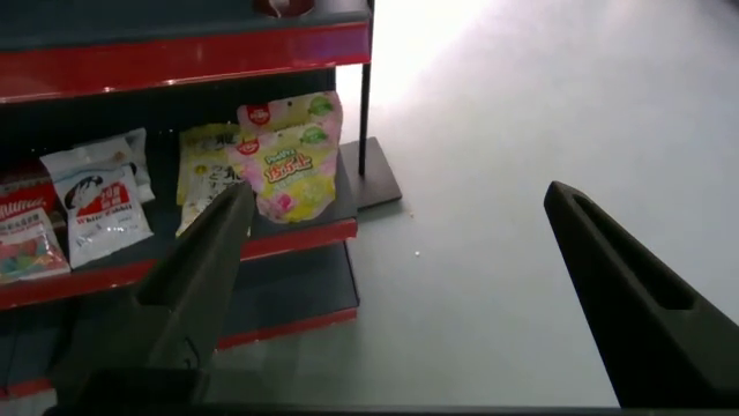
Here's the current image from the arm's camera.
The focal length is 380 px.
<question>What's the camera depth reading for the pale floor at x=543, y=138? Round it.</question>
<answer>Approximately 1.6 m</answer>
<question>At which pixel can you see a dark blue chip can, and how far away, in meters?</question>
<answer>I don't see a dark blue chip can.</answer>
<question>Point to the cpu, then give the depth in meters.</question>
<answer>I can't tell, because I don't see any cpu.</answer>
